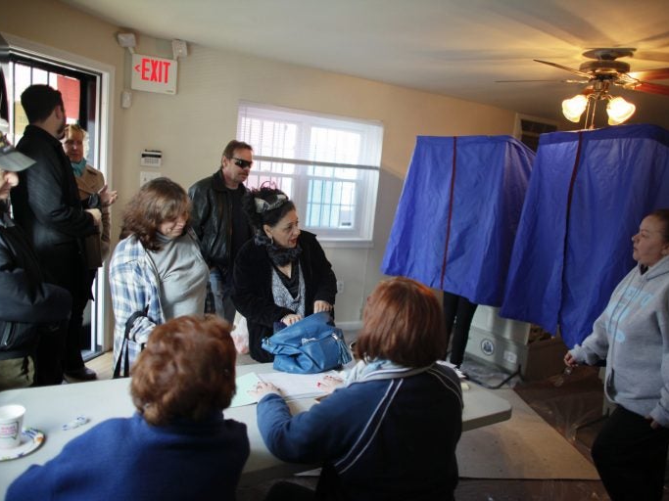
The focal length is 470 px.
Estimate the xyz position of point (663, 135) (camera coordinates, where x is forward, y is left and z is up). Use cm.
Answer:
(213, -150, 52)

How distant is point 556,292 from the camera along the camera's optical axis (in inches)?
98.8

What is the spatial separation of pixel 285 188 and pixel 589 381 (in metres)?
2.81

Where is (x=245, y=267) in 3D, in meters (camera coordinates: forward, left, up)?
(2.10, 0.40, -0.08)

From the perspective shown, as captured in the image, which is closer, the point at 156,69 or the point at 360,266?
the point at 156,69

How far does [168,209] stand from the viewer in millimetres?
1705

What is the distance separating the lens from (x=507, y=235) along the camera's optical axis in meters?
2.97

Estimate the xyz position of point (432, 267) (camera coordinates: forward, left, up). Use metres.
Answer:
(3.26, -0.68, -0.12)

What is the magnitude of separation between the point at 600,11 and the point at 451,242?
150 centimetres

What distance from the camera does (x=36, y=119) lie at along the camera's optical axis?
2159 mm

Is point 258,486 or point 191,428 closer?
point 191,428

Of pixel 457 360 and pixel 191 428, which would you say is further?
pixel 457 360

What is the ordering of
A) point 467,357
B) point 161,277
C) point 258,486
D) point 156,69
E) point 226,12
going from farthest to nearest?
1. point 467,357
2. point 156,69
3. point 226,12
4. point 258,486
5. point 161,277

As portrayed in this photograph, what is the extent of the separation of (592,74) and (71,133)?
3153mm

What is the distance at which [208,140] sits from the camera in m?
3.47

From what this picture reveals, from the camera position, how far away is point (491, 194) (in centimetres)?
296

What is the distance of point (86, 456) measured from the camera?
83cm

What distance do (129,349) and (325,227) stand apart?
2.71 meters

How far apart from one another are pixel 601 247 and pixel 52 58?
3.11 metres

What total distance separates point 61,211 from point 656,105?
4692 mm

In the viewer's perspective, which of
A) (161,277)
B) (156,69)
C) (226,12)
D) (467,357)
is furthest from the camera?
(467,357)

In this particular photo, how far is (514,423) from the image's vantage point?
9.40 ft

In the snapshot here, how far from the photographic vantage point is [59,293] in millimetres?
1551
